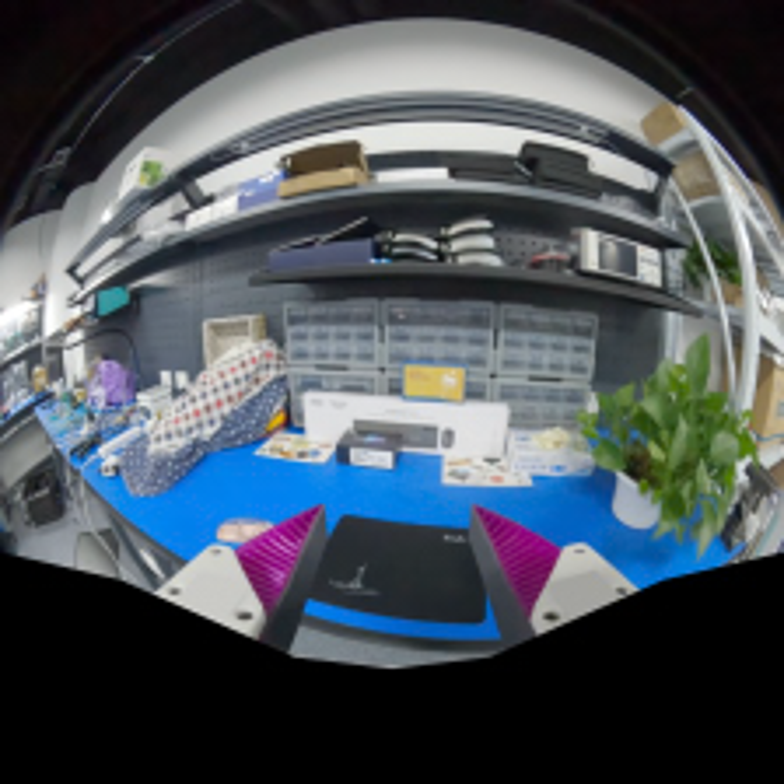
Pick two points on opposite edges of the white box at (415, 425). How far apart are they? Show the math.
Actual size ≈ 54.2 cm
Endpoints: (304, 418), (507, 431)
Apparent size = √((507 - 304)² + (431 - 418)²) = 203 px
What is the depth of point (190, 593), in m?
0.062
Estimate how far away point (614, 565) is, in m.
0.342
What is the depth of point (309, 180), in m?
0.626
